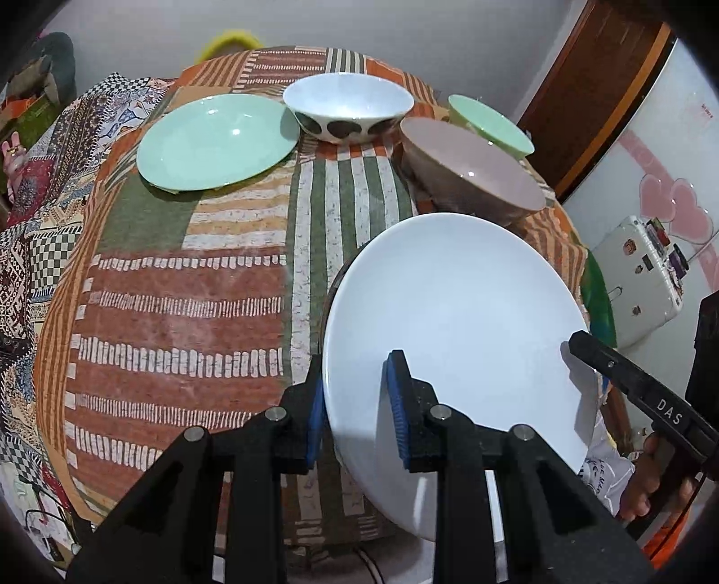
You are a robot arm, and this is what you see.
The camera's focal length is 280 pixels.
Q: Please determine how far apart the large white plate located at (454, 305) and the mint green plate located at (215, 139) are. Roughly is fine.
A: about 29cm
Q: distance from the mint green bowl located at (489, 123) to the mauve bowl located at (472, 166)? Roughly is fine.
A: about 17cm
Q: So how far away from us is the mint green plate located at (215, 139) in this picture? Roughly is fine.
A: about 24cm
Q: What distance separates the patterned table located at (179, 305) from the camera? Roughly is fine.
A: about 16cm
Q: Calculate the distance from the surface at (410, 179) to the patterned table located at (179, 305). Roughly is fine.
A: about 21cm
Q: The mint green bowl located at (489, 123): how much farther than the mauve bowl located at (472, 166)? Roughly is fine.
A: about 8cm
